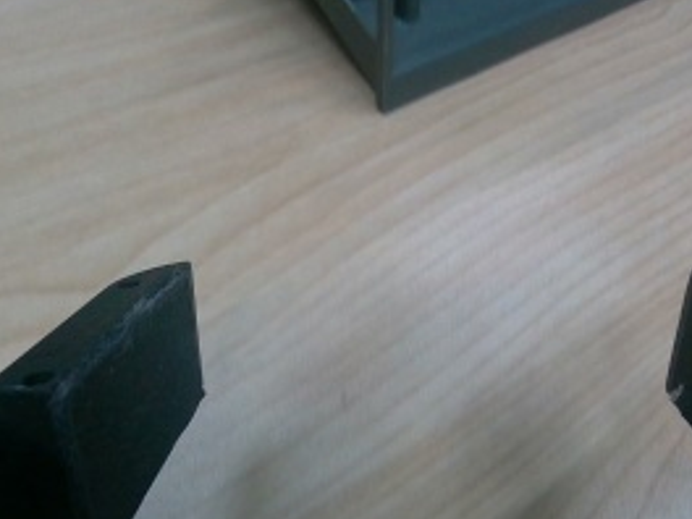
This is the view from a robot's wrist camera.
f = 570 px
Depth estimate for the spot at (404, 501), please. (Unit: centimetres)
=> 11.2 cm
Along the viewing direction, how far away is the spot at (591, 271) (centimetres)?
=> 14.2 cm
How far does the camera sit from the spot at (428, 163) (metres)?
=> 0.164 m
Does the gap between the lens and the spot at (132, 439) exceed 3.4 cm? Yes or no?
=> Yes
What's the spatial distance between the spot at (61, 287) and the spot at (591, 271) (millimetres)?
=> 132 mm
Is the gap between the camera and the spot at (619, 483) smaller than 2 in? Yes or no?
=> No
